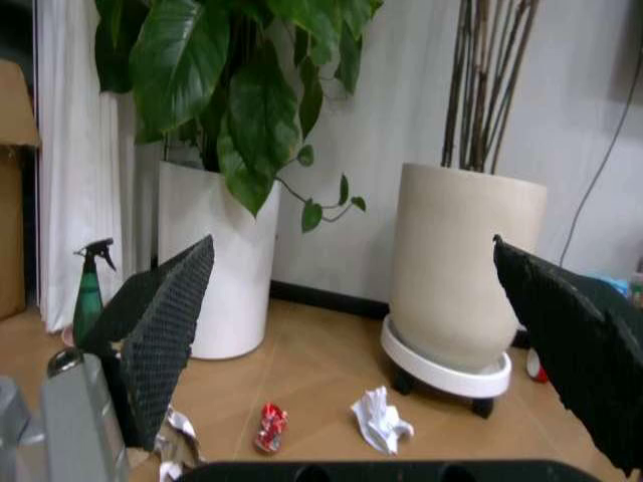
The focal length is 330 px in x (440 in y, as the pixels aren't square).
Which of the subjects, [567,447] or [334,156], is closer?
[567,447]

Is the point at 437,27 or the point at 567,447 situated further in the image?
the point at 437,27

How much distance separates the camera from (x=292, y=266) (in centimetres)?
141.8

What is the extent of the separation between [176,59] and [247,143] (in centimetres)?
20.2

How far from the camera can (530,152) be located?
1.290m

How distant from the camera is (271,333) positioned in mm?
1149

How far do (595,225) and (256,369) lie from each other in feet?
4.532

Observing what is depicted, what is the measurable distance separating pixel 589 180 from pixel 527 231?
0.723 meters

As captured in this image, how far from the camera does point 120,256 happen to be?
1.011m

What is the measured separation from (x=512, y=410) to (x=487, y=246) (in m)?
0.425

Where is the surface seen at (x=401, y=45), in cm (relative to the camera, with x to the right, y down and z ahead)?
(33.1, -58.6, 128.4)

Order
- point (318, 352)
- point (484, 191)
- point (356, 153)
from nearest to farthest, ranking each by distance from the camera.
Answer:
point (484, 191) → point (318, 352) → point (356, 153)

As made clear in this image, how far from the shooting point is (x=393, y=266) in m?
1.019

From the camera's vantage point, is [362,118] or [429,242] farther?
[362,118]

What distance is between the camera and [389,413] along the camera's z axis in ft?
2.611

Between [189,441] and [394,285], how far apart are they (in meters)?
0.640

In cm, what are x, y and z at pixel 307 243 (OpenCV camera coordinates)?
(-4.3, 0.3, 140.4)

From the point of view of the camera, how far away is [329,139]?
4.429ft

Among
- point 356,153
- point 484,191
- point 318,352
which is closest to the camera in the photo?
point 484,191

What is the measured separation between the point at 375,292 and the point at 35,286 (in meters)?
1.222

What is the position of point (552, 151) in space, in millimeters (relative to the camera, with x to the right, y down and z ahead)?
(934, -273, 1282)

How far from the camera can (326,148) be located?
1355 millimetres

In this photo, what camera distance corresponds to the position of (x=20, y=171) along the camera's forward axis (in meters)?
0.936
